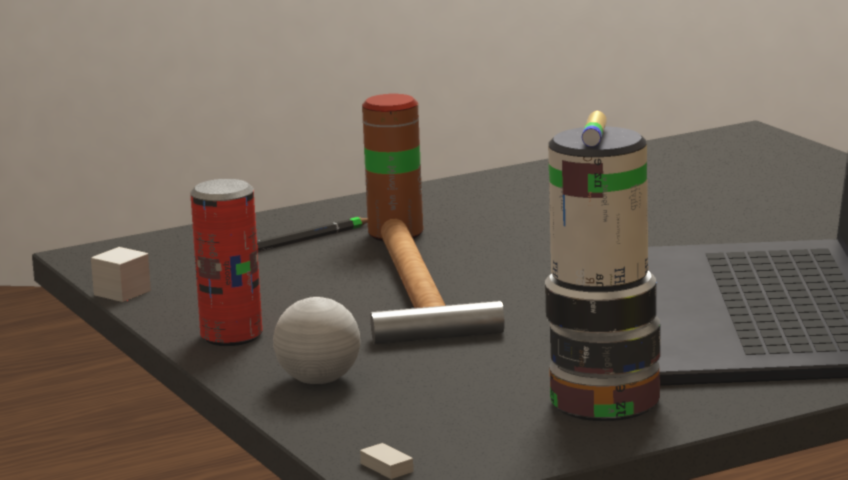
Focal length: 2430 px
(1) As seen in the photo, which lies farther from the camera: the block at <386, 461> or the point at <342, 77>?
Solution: The point at <342, 77>.
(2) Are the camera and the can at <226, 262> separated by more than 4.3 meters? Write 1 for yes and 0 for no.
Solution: 0
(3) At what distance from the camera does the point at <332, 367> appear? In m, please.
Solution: Roughly 1.93 meters.
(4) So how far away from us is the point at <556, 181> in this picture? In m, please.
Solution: Roughly 1.82 meters.
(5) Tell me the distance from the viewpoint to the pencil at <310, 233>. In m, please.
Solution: Roughly 2.32 meters.
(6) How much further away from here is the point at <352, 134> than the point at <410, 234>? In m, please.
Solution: Roughly 2.60 meters.
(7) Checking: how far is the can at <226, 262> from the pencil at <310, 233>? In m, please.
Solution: Roughly 0.30 meters.
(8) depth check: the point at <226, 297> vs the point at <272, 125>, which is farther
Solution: The point at <272, 125>.
